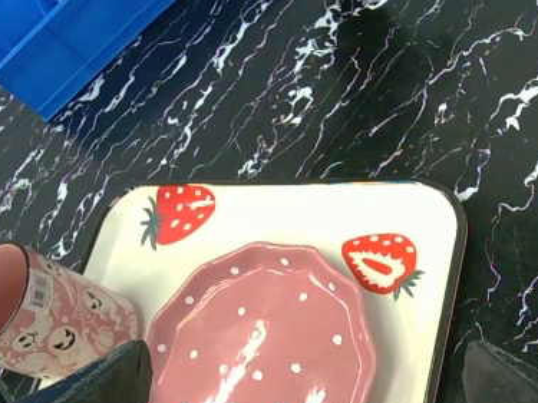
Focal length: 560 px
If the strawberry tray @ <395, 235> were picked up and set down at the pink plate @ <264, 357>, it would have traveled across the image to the left.
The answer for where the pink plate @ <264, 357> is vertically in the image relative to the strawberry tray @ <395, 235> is down.
